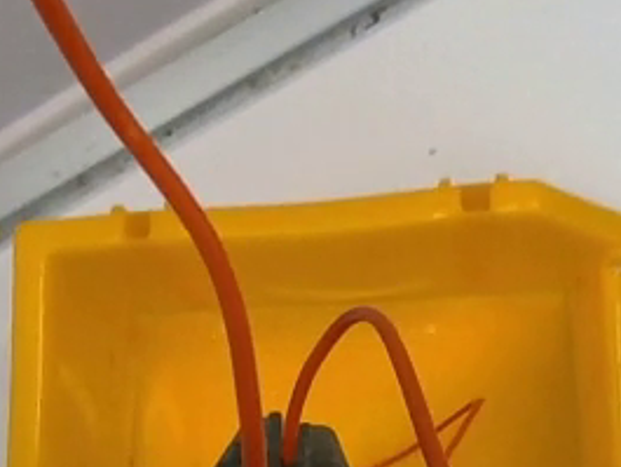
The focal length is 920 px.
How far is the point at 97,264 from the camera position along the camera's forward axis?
0.247m

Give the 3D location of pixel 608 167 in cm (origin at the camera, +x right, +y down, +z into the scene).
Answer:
(10.0, -2.2, 30.9)

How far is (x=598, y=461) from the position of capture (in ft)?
0.822

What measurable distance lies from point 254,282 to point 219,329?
3.9cm

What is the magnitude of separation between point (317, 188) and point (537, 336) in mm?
91

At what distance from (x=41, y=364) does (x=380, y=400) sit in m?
0.110

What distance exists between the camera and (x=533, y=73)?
322mm

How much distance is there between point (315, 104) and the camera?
332 mm

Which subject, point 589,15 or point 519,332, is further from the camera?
point 589,15

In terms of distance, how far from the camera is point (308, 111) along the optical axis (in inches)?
13.05

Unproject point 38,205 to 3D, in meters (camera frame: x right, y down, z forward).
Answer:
(-0.104, -0.010, 0.357)

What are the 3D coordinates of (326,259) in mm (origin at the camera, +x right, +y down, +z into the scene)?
(5, 8, 255)

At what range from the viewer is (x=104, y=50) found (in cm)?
35.0

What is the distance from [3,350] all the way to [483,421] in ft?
0.555

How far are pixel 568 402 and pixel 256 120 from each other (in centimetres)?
14.5

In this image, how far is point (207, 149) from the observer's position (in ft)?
1.095

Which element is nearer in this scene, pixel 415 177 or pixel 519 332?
pixel 519 332

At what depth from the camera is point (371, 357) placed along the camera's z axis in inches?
11.73

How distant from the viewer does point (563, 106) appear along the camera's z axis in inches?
12.49

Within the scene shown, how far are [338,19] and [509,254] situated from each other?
0.449 feet
